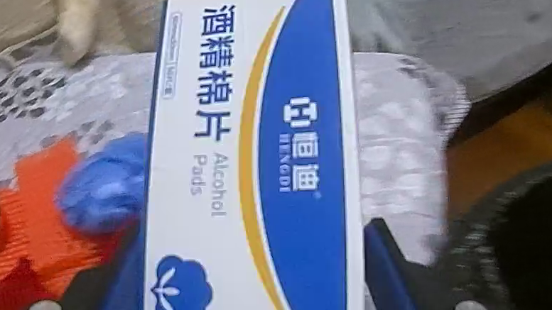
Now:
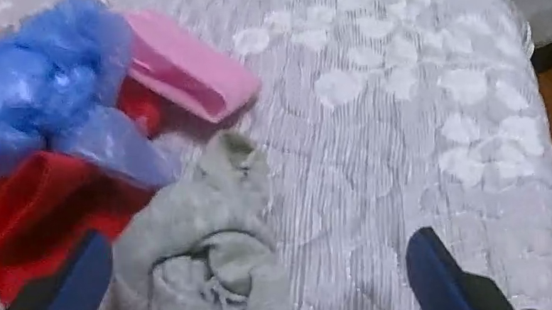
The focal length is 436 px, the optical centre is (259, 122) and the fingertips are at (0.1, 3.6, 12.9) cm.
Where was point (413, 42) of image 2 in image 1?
[348, 129]
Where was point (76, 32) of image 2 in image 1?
[141, 151]
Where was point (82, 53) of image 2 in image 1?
[144, 163]
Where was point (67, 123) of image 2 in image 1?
[144, 202]
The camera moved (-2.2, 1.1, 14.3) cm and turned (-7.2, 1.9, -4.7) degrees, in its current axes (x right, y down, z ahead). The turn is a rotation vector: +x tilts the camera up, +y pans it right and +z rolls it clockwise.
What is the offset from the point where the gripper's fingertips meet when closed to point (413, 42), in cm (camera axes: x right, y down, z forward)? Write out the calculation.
In image 1: (348, 129)
Lens distortion: too large to triangulate
Depth by eye ≈ 23.7 cm
Right of the camera ≈ 8.8 cm
Down from the camera ≈ -4.6 cm
Offset = (right, down, depth) − fingertips = (8.8, -4.6, 23.7) − (0.1, 3.6, 12.9) = (8.7, -8.2, 10.8) cm
Is that point where the fingertips would close? no
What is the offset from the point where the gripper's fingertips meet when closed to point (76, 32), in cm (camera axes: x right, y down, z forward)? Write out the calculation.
In image 1: (141, 151)
Lens distortion: too large to triangulate
Depth by eye ≈ 14.8 cm
Right of the camera ≈ -6.7 cm
Down from the camera ≈ -3.3 cm
Offset = (right, down, depth) − fingertips = (-6.7, -3.3, 14.8) − (0.1, 3.6, 12.9) = (-6.8, -6.9, 1.9) cm
Is that point where the fingertips would close? no
